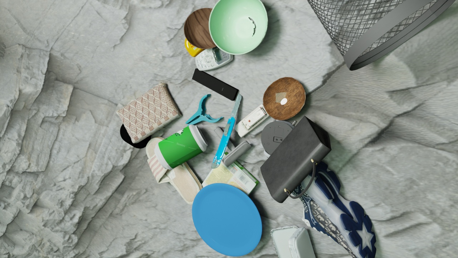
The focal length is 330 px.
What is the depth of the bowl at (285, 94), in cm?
83.7
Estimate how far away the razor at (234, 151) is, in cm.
92.8
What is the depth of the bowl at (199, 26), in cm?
89.4
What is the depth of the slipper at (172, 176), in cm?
103.1
